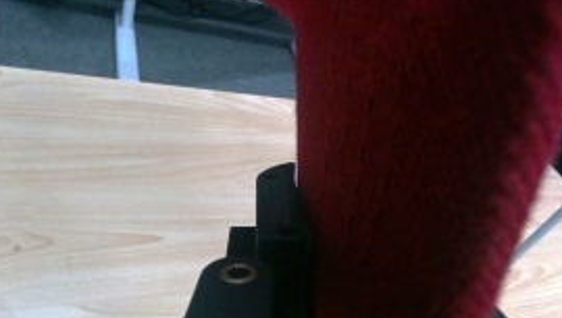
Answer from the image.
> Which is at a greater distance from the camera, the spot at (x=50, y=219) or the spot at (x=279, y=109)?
The spot at (x=279, y=109).
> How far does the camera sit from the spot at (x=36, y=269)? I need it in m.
0.268 m.
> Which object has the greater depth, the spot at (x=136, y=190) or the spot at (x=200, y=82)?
The spot at (x=200, y=82).
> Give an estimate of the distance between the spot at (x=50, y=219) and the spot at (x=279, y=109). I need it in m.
0.271 m.
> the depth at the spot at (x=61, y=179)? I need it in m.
0.323 m.
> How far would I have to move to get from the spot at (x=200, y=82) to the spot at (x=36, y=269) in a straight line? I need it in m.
1.311 m.
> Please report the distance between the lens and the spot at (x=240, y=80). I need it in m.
1.629 m.
